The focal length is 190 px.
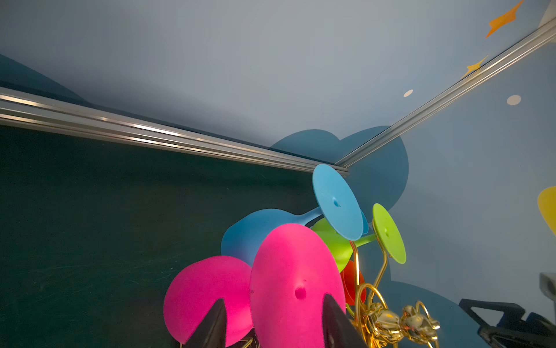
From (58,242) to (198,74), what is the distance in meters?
0.300

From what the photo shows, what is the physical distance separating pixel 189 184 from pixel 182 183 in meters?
0.016

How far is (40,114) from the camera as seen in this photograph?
250mm

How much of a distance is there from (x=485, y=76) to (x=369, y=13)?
1.690ft

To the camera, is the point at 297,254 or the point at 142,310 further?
the point at 142,310

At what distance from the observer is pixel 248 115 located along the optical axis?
0.445 m

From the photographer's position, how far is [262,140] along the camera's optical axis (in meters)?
0.556

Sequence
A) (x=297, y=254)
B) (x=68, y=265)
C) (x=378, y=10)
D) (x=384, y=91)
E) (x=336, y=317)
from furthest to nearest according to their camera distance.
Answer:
(x=384, y=91)
(x=378, y=10)
(x=68, y=265)
(x=297, y=254)
(x=336, y=317)

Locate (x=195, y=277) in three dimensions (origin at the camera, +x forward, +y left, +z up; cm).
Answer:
(18.6, 7.4, -7.5)

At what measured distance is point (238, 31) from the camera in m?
0.283

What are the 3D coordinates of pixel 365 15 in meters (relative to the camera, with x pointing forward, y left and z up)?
(0.319, -0.148, 0.270)

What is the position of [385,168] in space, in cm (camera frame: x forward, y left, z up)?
(76.4, -43.8, 9.0)

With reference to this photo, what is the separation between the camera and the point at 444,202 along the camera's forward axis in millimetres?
644

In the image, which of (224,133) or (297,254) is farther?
(224,133)

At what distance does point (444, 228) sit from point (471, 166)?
0.643ft

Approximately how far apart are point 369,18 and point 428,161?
1.762 ft

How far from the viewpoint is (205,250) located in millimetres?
395

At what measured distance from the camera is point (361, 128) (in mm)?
667

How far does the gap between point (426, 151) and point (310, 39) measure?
590mm

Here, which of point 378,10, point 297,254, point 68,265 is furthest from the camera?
point 378,10

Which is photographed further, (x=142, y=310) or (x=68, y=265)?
(x=142, y=310)

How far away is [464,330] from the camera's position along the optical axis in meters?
0.614

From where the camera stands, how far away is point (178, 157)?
17.04 inches
